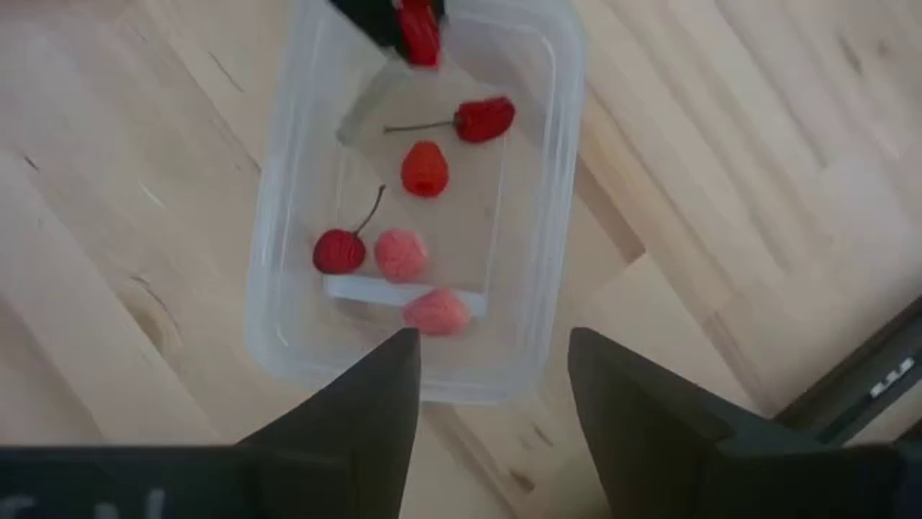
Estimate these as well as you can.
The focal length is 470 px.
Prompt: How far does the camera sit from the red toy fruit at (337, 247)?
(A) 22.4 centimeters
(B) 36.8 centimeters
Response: (A)

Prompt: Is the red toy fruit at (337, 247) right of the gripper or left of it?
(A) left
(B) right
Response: (A)

